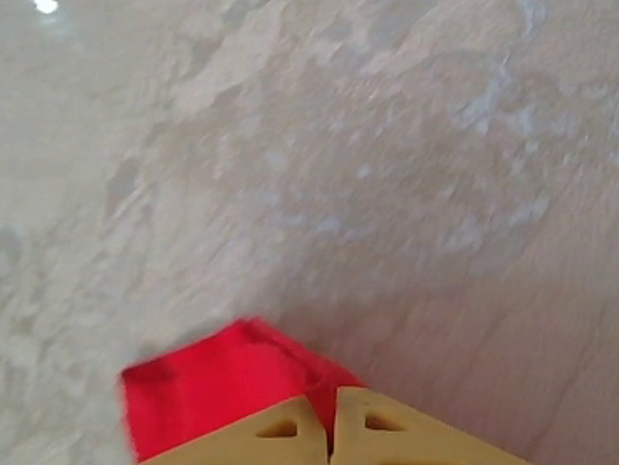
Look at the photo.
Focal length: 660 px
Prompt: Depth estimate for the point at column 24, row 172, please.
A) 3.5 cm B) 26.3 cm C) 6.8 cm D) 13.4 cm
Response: B)

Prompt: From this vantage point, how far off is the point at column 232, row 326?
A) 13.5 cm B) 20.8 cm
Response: B)

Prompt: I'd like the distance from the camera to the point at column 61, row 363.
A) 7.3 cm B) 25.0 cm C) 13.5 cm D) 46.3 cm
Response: B)

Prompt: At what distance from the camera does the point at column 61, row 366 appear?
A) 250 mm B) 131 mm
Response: A)

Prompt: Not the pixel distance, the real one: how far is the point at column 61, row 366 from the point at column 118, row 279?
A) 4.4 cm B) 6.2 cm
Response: A)

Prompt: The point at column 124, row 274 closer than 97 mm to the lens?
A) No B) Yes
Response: A)

